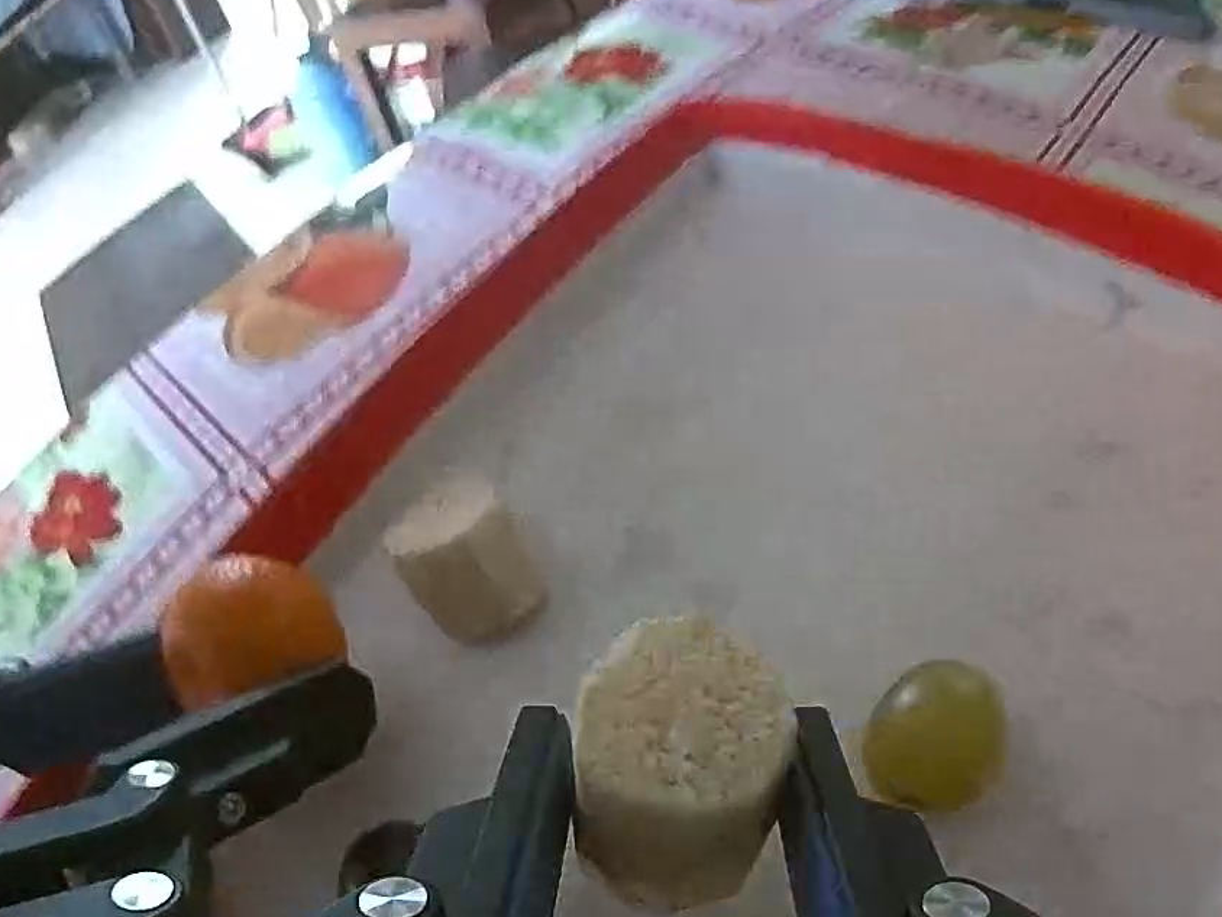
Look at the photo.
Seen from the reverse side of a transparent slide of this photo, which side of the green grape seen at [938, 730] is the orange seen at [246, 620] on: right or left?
right

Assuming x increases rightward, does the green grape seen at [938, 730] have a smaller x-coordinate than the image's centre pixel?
no

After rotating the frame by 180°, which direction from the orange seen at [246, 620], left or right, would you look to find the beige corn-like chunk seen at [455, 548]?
left

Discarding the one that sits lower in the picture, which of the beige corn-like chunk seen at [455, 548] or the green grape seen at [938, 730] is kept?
the beige corn-like chunk

